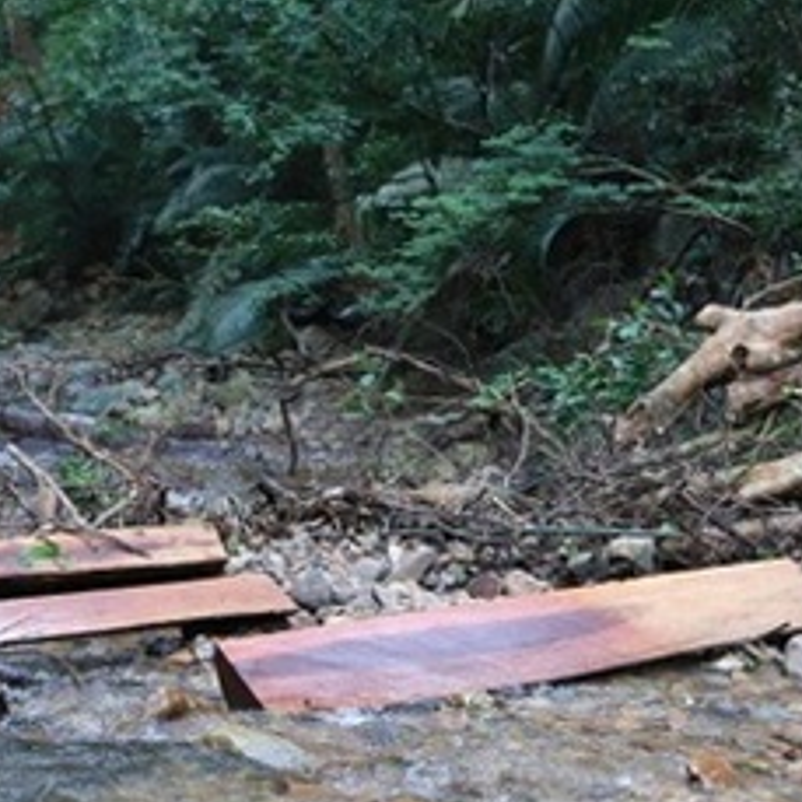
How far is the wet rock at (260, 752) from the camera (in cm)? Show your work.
Edge pixels: (209, 731), (314, 766)
Physical span ≈ 28.3 cm
Span in the image = √((314 - 209)² + (766 - 731)²) = 111 px
Focal length ≈ 1470 px
Distance = focal length · physical span / span in the image = 1470 · 28.3 / 111 = 374.8 cm
